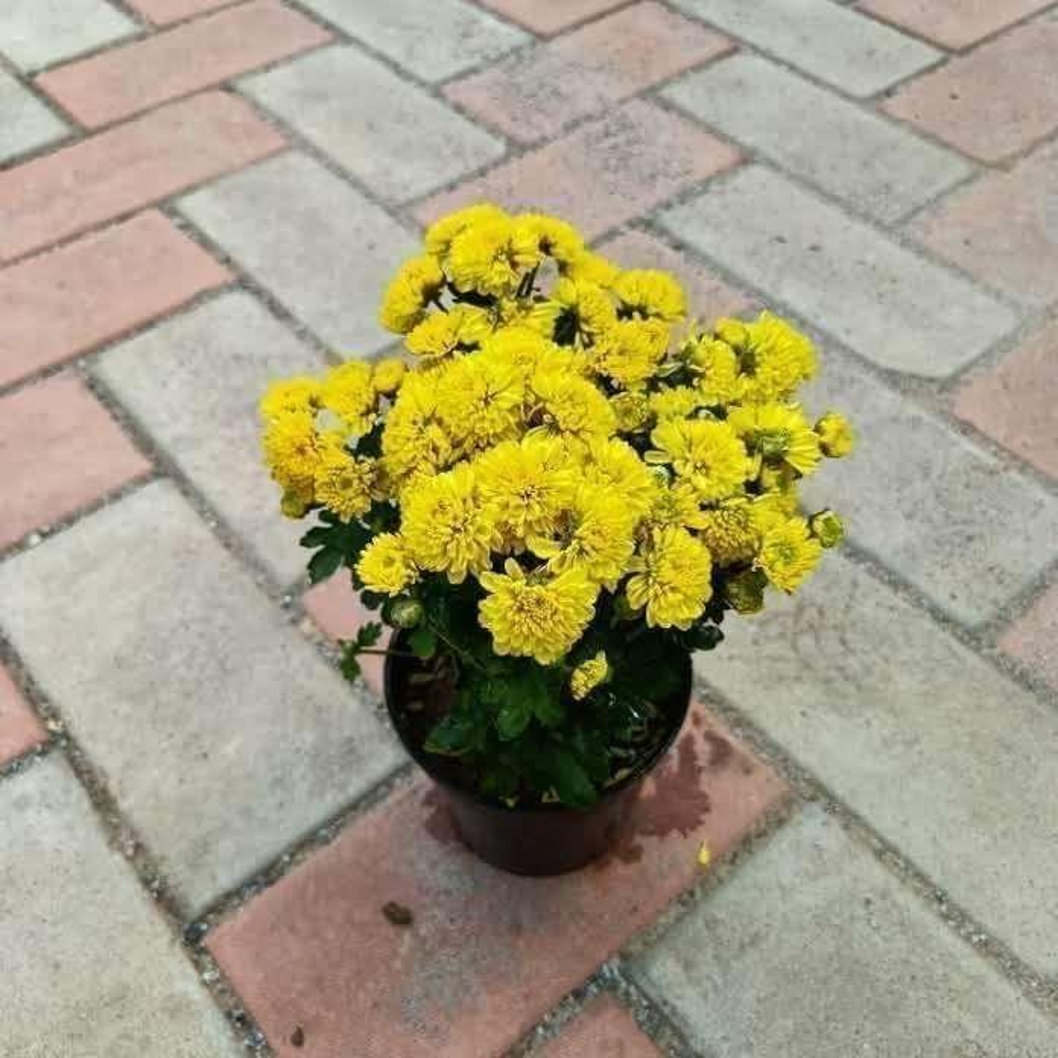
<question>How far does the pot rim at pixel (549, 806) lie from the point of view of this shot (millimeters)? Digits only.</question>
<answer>714</answer>
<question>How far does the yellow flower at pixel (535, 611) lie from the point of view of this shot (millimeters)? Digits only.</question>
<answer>578</answer>
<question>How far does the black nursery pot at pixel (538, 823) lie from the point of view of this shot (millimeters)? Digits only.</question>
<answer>727</answer>
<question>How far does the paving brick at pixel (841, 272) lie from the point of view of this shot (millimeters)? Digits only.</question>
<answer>1039</answer>
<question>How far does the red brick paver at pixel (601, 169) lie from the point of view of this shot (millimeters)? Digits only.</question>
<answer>1107</answer>
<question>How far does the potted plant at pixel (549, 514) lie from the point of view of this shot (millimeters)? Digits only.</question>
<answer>585</answer>
